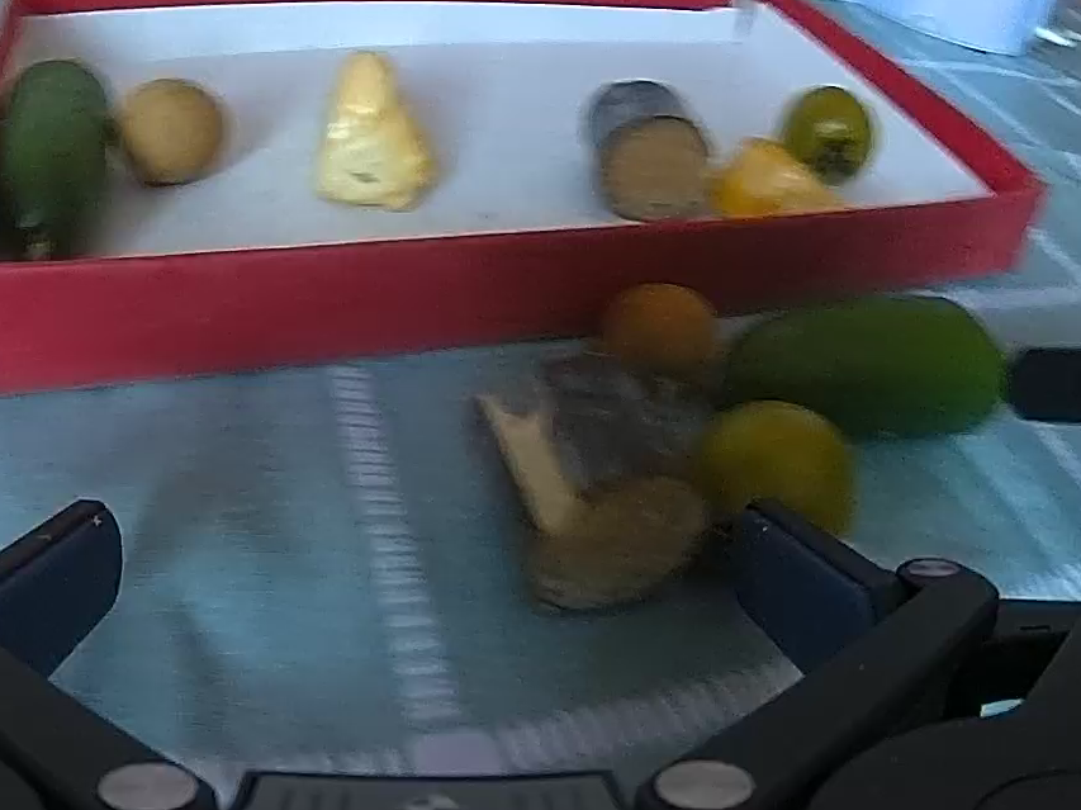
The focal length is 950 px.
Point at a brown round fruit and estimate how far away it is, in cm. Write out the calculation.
Location: (174, 127)
Opposite edges: (171, 79), (171, 184)
Apparent size = 184 - 79 = 105 px
Physical size ~ 2.9 cm
Depth = focal length * physical size / apparent size = 950 * 2.9 / 105 = 26.2 cm
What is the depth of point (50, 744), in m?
0.064
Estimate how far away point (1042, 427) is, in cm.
21.9
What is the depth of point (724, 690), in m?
0.149
